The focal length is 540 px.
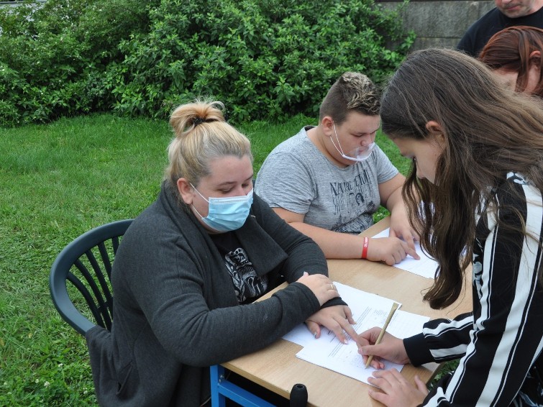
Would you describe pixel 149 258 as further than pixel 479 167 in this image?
Yes

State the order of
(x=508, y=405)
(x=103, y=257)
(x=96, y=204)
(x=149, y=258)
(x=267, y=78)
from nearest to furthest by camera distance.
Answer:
(x=508, y=405)
(x=149, y=258)
(x=103, y=257)
(x=96, y=204)
(x=267, y=78)

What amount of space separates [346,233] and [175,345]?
1.27m

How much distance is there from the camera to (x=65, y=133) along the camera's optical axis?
632 centimetres

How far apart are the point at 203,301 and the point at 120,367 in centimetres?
41

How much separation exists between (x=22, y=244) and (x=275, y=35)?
415cm

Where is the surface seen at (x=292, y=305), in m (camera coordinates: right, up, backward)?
(0.06, -0.32, -1.69)

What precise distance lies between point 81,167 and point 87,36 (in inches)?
110

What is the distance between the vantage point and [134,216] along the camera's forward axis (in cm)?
428

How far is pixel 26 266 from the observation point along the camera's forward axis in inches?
143

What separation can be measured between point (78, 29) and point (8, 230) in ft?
14.0

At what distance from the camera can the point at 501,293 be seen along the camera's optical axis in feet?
3.72

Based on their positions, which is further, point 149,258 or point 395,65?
point 395,65

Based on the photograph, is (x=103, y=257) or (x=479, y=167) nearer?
(x=479, y=167)

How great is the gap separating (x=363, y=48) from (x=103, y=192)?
381cm

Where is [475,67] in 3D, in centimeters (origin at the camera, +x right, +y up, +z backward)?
(49, 33, -132)

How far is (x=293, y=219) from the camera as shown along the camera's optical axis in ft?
8.05

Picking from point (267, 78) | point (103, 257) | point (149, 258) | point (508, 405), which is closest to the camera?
point (508, 405)

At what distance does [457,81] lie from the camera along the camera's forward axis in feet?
4.25

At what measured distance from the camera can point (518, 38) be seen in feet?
8.64

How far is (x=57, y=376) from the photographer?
2.65 meters

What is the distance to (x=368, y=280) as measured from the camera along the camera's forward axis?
209cm

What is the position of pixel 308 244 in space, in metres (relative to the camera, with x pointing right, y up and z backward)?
(0.15, -0.16, -2.15)
